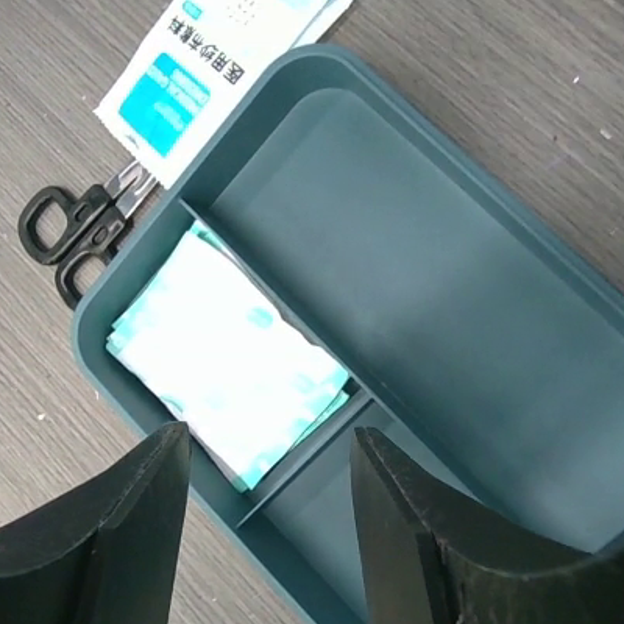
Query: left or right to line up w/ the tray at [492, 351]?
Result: right
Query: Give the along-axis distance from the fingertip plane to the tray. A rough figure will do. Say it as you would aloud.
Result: seven centimetres
